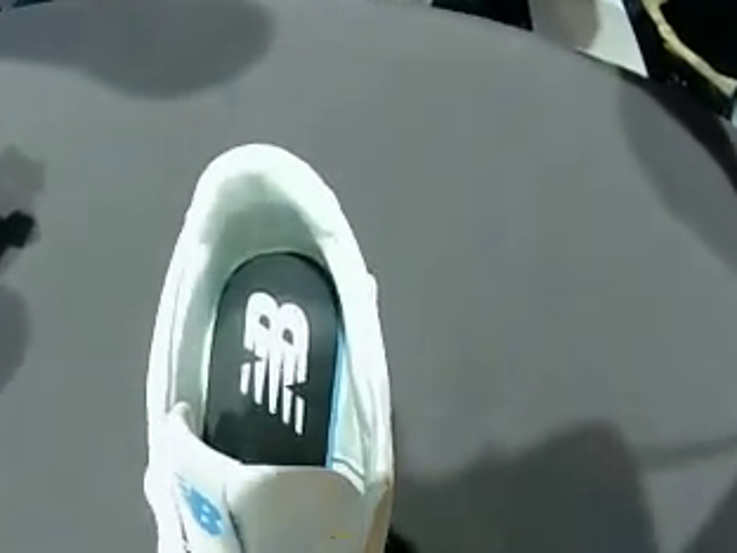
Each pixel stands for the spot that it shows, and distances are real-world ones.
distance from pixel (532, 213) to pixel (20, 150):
357 millimeters
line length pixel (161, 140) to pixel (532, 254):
242 millimeters
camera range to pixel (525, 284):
279 millimeters
